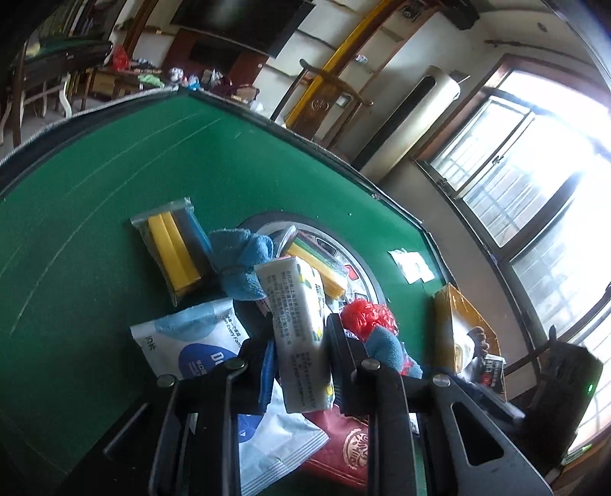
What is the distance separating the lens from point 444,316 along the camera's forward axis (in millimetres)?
352

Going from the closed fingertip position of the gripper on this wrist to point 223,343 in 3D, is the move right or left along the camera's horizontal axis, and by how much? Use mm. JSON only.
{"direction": "left", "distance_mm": 53}

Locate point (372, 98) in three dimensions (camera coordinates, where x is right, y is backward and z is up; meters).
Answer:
(0.654, -1.756, 1.500)

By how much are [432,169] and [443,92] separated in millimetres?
736

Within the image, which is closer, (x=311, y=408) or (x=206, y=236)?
(x=311, y=408)

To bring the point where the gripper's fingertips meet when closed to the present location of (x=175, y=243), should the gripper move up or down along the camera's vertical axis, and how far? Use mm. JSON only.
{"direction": "up", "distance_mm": 48}

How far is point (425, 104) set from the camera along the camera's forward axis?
1.460m

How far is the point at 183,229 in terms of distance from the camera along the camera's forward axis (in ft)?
0.611

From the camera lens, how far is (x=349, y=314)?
0.736 ft

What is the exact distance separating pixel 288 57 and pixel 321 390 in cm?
243.1

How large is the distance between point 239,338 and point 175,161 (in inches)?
9.67

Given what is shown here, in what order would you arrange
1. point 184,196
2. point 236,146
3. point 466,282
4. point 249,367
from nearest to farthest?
point 249,367 < point 184,196 < point 236,146 < point 466,282

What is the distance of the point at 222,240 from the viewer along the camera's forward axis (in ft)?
0.563

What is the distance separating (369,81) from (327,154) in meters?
1.732

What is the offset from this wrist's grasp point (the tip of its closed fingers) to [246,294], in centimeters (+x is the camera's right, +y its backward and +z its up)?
(-4.0, -3.4, 0.9)

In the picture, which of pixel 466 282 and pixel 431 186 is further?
pixel 431 186

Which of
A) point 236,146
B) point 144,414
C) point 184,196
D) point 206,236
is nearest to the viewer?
point 144,414

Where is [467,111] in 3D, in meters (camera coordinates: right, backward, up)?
(1.529, -1.452, 1.369)

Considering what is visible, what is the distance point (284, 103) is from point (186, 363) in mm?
1302

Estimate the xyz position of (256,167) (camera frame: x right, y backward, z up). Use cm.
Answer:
(-7.6, -36.2, 15.1)

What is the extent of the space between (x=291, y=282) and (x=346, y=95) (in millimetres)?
2278

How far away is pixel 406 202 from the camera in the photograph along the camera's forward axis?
1812 millimetres

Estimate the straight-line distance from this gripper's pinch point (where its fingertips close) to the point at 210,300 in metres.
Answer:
0.080

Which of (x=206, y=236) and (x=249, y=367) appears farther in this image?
(x=206, y=236)

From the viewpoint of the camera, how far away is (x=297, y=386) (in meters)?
0.088

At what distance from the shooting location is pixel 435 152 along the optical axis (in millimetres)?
1804

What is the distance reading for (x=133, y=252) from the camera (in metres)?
0.164
